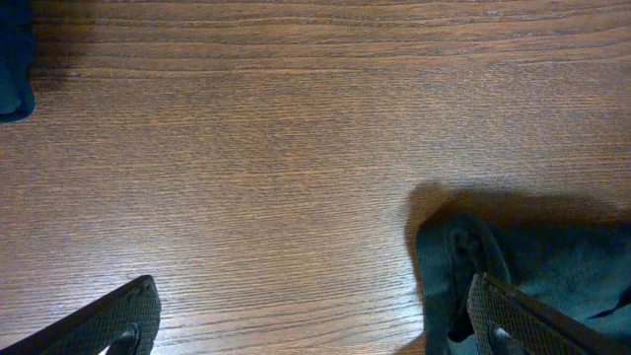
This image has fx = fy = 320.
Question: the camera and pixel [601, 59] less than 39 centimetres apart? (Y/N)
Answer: Y

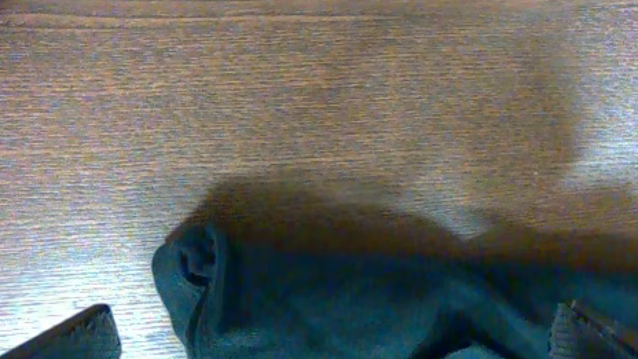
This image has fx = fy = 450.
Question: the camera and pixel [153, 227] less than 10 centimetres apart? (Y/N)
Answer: N

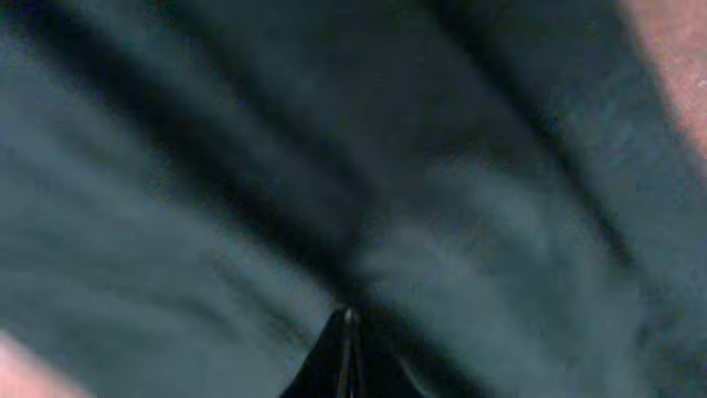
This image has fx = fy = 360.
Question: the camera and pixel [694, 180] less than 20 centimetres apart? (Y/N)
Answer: Y

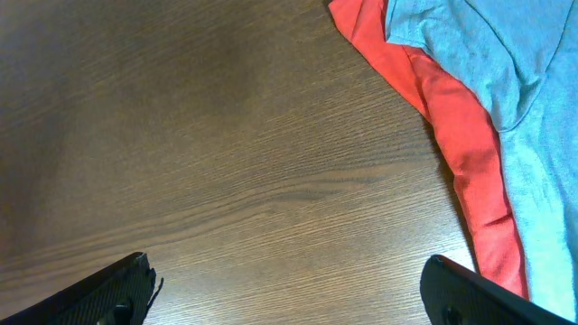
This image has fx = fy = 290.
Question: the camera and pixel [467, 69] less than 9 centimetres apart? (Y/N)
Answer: N

